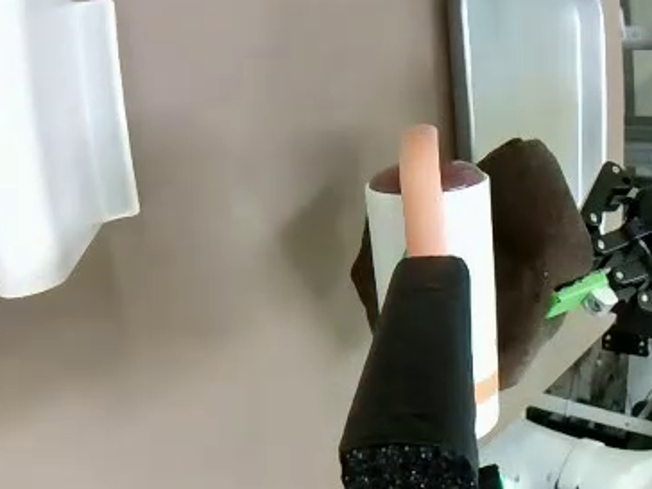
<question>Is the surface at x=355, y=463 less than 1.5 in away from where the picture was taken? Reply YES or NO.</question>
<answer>NO</answer>
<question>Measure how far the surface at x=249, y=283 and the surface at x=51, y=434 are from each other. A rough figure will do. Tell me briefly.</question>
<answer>My estimate is 6 in.</answer>
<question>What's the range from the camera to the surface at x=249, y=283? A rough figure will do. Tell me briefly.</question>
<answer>Approximately 15 in.</answer>
